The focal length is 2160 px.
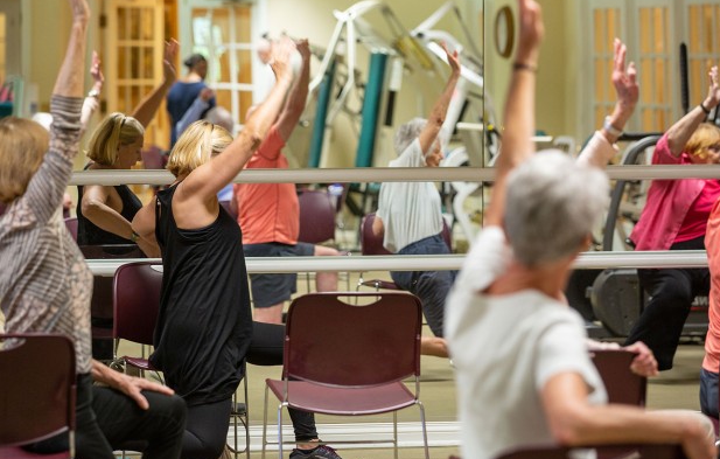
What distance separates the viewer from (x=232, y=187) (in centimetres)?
1300

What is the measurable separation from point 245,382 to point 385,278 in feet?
7.23

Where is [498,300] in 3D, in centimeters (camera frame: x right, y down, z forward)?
(23, 12, 361)

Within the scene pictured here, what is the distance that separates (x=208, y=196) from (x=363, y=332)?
107 cm

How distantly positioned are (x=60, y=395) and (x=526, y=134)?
1.77m

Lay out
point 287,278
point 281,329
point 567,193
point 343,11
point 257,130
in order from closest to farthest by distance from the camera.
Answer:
point 567,193 → point 257,130 → point 281,329 → point 287,278 → point 343,11

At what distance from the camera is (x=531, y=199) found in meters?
3.49

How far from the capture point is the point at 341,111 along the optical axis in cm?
1800

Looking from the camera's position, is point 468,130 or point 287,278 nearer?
point 287,278

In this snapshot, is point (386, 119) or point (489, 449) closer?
point (489, 449)

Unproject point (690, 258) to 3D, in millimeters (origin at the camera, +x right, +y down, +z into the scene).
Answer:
(1275, 113, 8339)

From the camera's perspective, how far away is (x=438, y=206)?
10.4 m

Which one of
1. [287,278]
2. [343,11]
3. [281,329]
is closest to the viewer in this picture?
[281,329]

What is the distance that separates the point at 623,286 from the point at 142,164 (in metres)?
2.83

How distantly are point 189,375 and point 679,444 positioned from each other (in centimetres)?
284

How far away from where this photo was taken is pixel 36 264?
5.16 m

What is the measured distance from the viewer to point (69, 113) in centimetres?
511

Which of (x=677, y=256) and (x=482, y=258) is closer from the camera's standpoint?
(x=482, y=258)

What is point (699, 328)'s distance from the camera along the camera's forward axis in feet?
41.1

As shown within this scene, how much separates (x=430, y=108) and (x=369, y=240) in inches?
237

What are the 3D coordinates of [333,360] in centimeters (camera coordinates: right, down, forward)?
(-9, 44, 720)

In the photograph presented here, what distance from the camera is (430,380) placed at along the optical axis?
11206 millimetres

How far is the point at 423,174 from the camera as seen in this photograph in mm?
8117
